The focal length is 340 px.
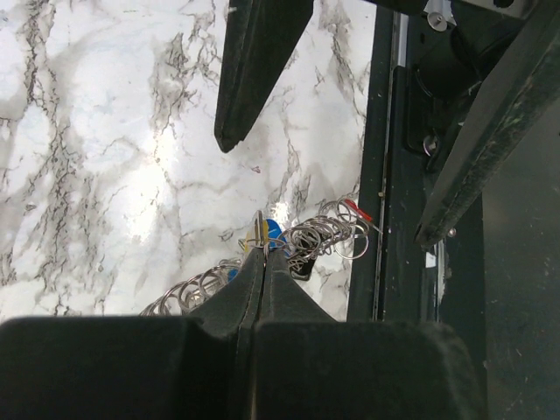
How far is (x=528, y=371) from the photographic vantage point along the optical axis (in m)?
0.36

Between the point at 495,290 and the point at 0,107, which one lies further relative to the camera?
the point at 495,290

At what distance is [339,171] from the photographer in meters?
0.35

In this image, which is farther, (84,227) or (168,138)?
(168,138)

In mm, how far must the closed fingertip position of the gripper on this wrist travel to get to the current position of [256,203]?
170

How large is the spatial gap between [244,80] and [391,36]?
40.3 centimetres

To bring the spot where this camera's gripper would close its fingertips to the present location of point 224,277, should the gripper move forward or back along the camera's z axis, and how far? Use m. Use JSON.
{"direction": "forward", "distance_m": 0.135}

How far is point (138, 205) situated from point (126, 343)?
0.895ft

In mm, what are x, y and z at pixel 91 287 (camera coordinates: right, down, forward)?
(-146, 56, 259)

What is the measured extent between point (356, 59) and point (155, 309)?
0.34 metres

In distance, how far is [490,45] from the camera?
0.30m

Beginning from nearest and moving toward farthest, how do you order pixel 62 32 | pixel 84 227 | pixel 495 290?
pixel 84 227 < pixel 62 32 < pixel 495 290

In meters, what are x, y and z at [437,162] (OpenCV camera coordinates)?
(0.172, -0.058, 0.380)

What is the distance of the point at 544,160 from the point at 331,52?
319 mm

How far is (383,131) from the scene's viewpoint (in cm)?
38.7

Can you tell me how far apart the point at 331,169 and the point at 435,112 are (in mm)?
156

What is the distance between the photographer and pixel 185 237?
0.948 feet

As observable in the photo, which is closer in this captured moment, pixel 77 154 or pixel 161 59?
pixel 77 154

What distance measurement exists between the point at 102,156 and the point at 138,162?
0.093ft

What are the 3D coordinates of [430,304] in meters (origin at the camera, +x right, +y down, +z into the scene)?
(0.151, 0.092, 0.347)

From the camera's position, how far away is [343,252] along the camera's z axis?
0.33m

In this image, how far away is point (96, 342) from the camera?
3.2 cm

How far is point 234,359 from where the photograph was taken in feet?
0.16

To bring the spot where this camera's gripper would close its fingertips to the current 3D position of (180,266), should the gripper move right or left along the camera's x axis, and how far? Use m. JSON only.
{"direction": "left", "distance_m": 0.078}

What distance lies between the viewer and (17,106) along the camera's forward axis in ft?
0.89

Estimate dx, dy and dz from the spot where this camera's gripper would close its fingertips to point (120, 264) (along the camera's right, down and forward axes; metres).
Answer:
(-0.122, 0.021, 0.120)

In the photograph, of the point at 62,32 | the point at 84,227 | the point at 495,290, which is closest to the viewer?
the point at 84,227
